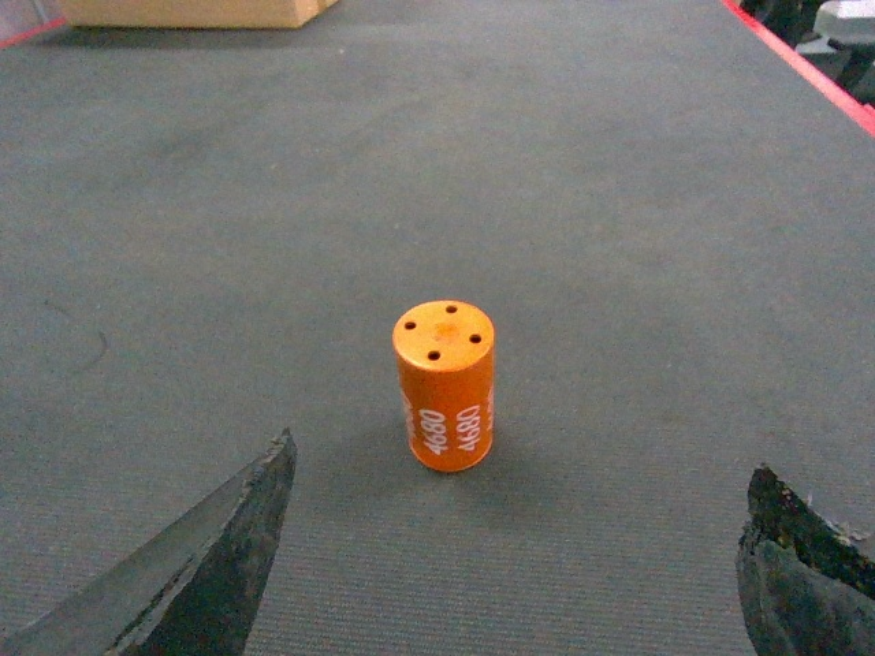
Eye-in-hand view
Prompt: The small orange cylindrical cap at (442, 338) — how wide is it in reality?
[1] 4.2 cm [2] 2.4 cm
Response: 1

